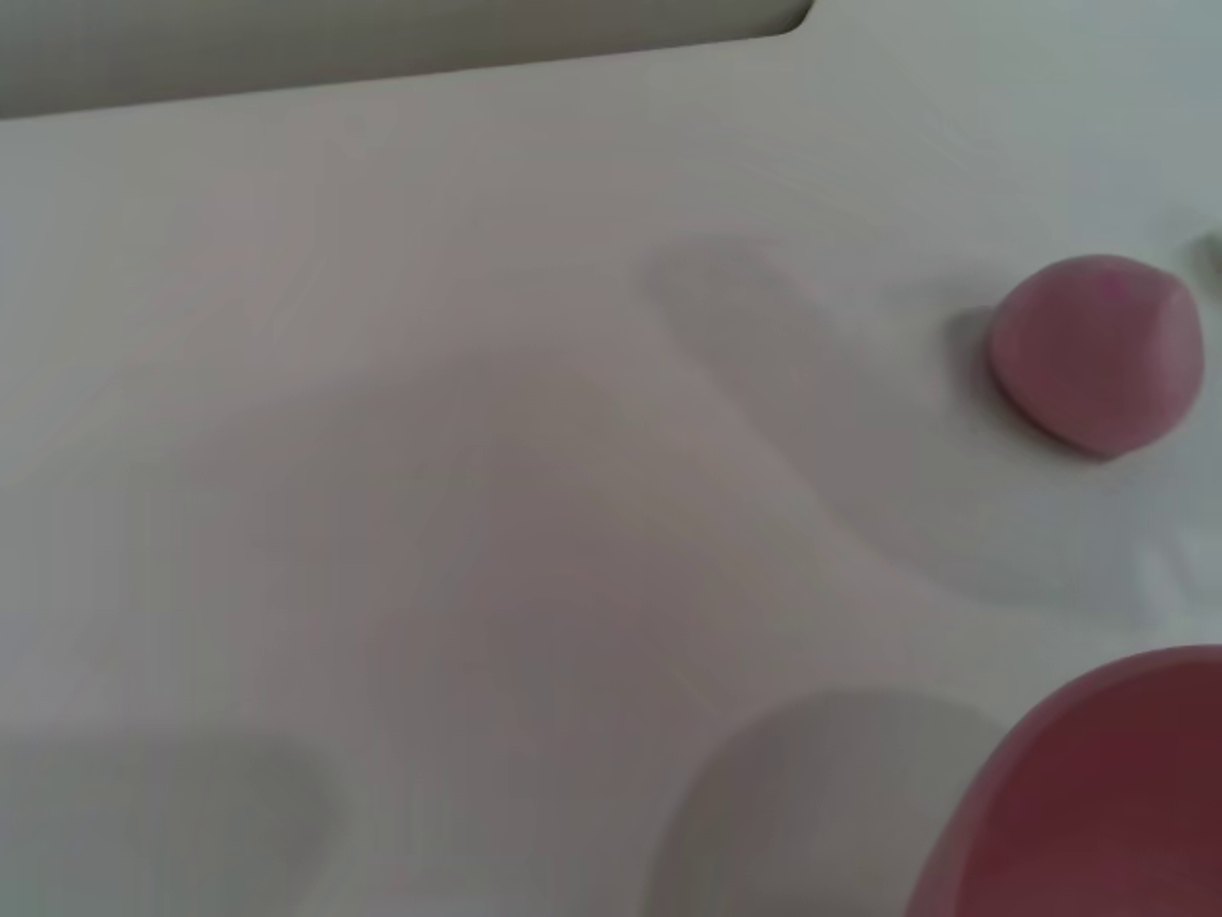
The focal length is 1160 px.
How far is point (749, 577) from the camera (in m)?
0.288
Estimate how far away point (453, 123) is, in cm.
36.0
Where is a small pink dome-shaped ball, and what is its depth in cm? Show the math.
Position in the image: (1096, 352)
Edge pixels: (1031, 277), (1177, 423)
Size in pixels = √((1177 − 1031)² + (423 − 277)²) = 206 px
Physical size ≈ 6.2 cm
Depth = focal length × physical size ÷ size in pixels = 1160 × 6.2 ÷ 206 = 34.9 cm
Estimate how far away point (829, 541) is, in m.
0.305
